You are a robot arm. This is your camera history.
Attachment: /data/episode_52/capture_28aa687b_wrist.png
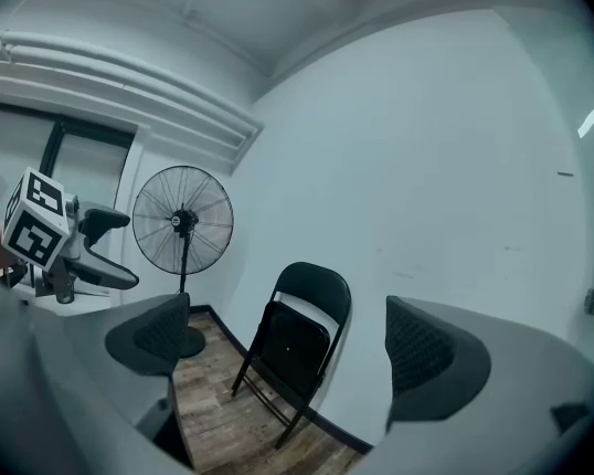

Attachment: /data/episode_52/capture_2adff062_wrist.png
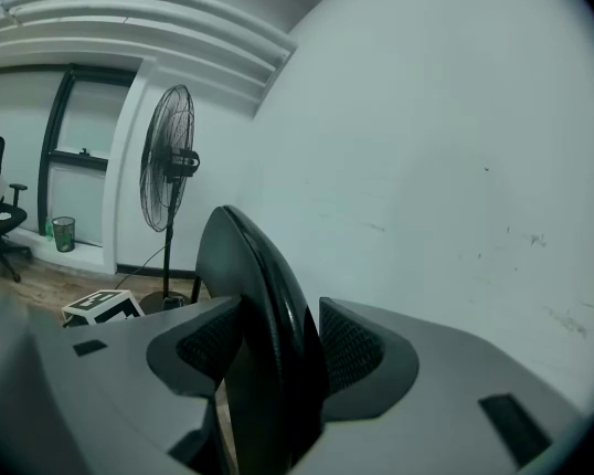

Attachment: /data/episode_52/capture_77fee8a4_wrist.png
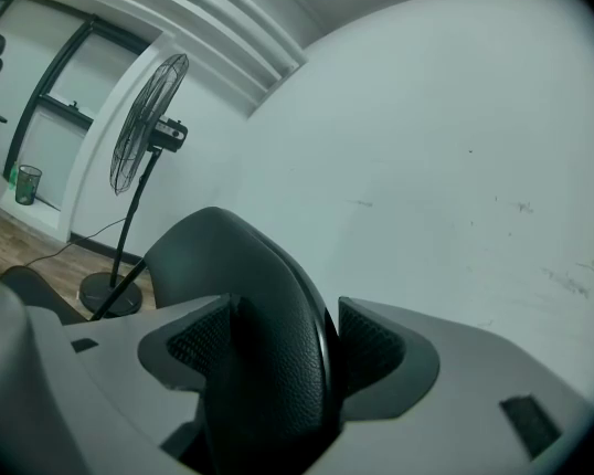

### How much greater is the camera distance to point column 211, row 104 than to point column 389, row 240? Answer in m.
0.711 m

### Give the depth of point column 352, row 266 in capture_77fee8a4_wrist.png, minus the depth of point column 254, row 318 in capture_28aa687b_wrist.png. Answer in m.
-0.860 m

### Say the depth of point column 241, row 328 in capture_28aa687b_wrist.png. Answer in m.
1.258 m

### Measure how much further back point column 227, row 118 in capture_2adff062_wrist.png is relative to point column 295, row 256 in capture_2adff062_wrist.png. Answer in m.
0.551 m

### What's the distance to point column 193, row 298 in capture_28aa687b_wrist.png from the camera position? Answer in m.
1.553 m

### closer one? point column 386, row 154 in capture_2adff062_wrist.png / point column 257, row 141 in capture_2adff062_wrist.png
point column 386, row 154 in capture_2adff062_wrist.png

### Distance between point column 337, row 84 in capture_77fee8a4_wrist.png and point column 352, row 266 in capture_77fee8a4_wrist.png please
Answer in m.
0.698 m

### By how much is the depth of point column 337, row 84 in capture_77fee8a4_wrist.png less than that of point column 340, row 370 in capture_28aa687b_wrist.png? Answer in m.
0.189 m

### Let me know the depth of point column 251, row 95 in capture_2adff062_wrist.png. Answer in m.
1.101 m

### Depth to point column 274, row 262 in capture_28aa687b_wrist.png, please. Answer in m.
1.069 m

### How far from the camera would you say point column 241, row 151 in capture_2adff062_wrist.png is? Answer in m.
1.226 m

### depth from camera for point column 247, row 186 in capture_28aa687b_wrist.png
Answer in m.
1.403 m

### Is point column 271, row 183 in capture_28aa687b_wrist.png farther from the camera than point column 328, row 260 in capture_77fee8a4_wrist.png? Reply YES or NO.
YES

